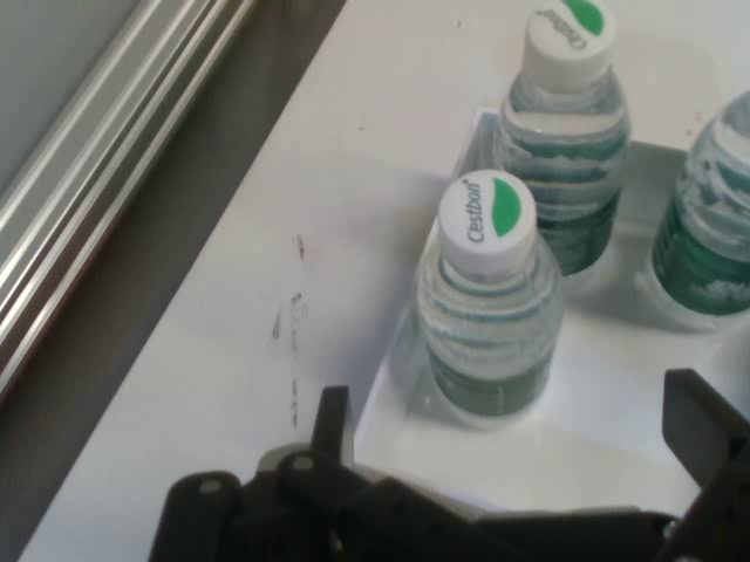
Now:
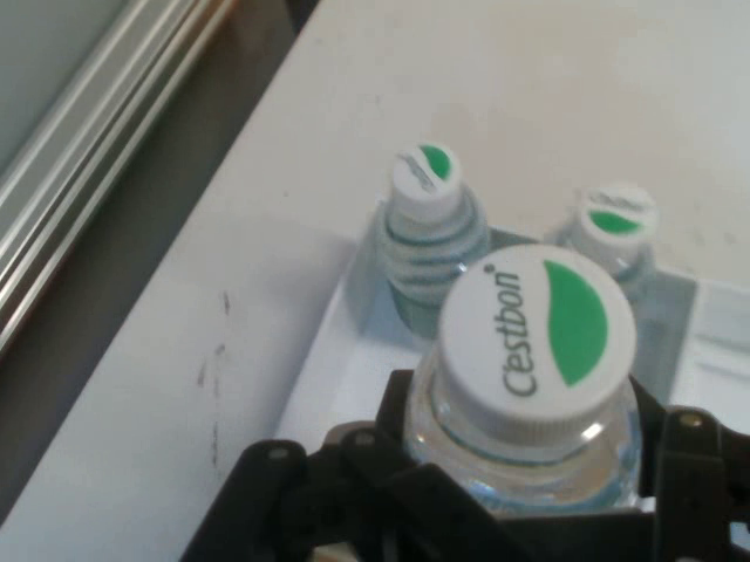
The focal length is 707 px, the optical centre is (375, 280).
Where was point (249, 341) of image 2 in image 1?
[328, 288]
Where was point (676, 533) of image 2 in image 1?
on the gripper
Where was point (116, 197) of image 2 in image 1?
[172, 155]
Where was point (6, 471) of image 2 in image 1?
[61, 444]
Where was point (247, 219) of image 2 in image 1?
[320, 158]
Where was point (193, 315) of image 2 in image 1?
[265, 262]
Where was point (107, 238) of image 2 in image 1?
[163, 198]
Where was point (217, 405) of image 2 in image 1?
[295, 359]
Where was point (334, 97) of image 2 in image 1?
[412, 25]
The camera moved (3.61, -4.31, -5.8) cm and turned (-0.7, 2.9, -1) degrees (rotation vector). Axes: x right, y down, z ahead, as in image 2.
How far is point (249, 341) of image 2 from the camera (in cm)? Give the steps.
In image 1: (328, 288)
Lens distortion: small
Corrected for the turn = (328, 288) rotated by (0.7, -2.9, 1) degrees = (292, 278)
Parallax in y = 278 - 341 = -63 px
Pixels from centre = 278 - 280 = -2 px
Depth = (focal length × move down - pixels from centre × move ahead) / parallax = (707 × (-4.31) - (-2) × (-5.8)) / (-63) = (-3047.17 - 11.6) / (-63) = -3058.77 / (-63) = 48.6 cm
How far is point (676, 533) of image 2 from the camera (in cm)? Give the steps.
In image 1: it moves with the camera, so can't triangulate
Estimated depth ≈ 10.0 cm
